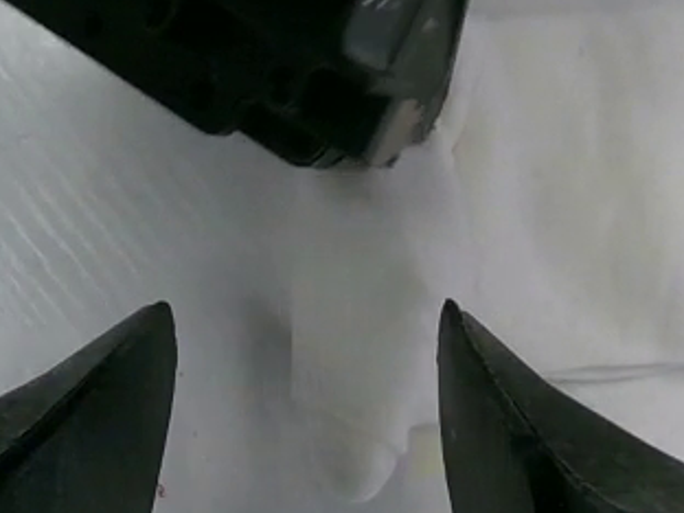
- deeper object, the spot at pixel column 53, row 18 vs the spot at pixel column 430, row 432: The spot at pixel column 430, row 432.
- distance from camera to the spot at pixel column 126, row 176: 7.8 inches.
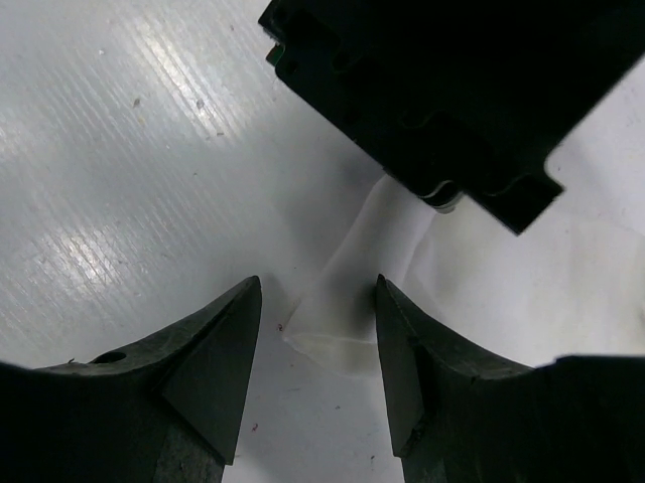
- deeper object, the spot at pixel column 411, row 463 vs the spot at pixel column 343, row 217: The spot at pixel column 343, row 217.
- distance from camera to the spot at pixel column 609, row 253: 8.5 inches.
